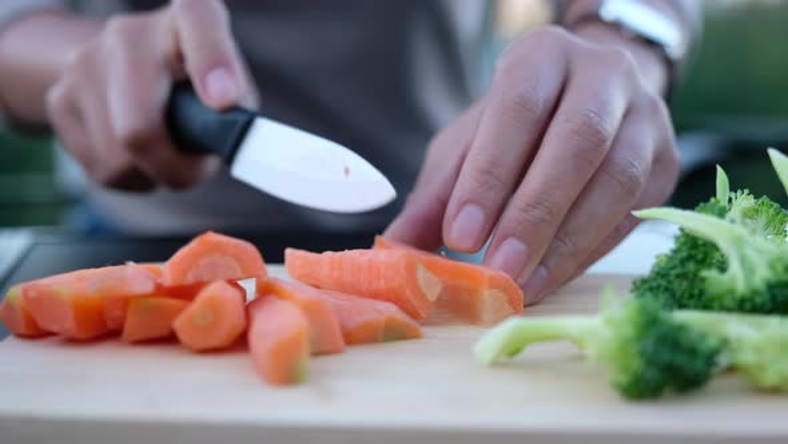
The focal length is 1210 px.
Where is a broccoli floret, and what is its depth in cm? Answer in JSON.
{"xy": [619, 347], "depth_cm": 38.3}
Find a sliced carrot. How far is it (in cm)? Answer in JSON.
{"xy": [369, 276], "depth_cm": 47.1}
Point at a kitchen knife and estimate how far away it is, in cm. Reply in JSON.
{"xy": [278, 155], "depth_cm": 54.5}
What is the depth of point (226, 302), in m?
0.427
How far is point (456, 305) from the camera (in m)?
0.490
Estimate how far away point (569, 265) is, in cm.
51.4
